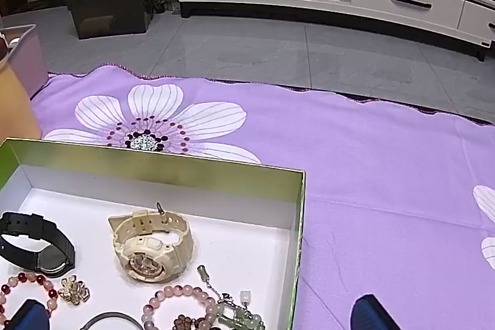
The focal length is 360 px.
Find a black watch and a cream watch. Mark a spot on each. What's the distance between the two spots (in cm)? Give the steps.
Black watch: pixel (58, 256), depth ≈ 30.1 cm
Cream watch: pixel (149, 259), depth ≈ 27.5 cm
Offset across the image ≈ 8.7 cm
Depth offset = 30.1 − 27.5 = 2.6 cm
Distance = √(offset across the image² + depth offset²) = √(8.7² + 2.6²) = 9.1 cm
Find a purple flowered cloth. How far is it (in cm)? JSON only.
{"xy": [422, 214], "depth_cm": 32.0}
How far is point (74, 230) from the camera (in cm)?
32.9
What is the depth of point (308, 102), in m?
0.449
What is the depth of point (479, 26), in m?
1.313
